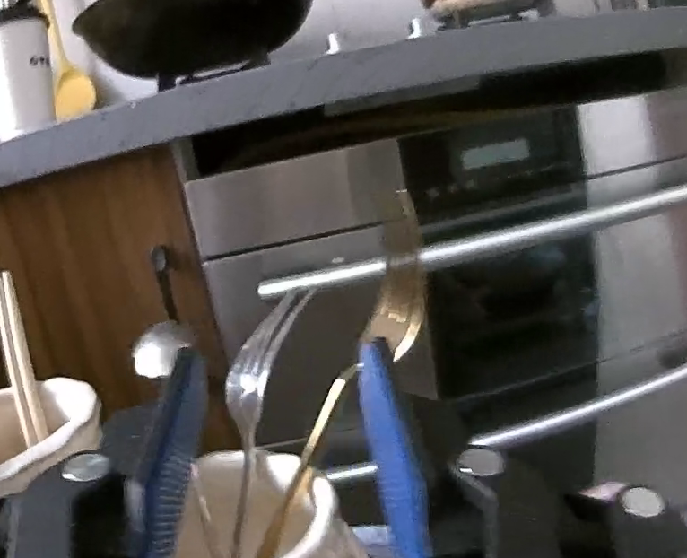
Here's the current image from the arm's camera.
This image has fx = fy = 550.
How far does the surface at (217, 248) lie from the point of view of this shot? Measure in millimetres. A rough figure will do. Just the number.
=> 512
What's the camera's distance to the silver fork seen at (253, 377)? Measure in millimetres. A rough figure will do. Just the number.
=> 208
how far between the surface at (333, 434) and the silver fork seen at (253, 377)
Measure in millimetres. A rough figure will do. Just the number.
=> 391
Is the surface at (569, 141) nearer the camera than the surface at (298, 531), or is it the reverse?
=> surface at (298, 531)
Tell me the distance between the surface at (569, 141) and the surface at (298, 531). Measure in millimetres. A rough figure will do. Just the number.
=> 466
